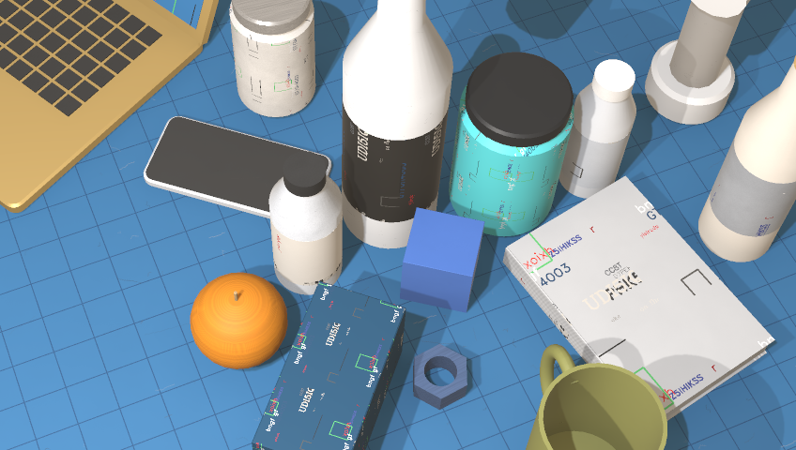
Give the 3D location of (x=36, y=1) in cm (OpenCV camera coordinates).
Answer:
(-31.2, -19.3, 116.3)

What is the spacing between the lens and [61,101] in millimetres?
1109

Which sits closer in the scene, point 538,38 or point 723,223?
point 723,223

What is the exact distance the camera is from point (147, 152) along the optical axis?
110.2 cm

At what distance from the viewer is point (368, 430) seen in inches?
37.63

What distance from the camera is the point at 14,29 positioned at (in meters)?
1.147

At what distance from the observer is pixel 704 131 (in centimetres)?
113.5

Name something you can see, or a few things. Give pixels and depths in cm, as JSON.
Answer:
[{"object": "jar", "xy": [511, 142], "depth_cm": 96.3}, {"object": "book", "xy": [637, 296], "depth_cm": 102.4}]

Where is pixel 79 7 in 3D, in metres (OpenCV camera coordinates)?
(-0.275, -0.188, 1.163)

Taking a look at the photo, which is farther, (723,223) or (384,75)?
(723,223)

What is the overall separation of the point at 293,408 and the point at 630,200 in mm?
332

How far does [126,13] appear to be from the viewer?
116.0cm

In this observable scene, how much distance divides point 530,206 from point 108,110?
0.357m

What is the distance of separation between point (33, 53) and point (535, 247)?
45.2 cm

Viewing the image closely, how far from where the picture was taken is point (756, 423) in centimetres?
99.9

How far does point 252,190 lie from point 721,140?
0.394 meters

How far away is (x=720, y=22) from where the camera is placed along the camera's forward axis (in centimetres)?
104.3

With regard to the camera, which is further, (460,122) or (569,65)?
(569,65)
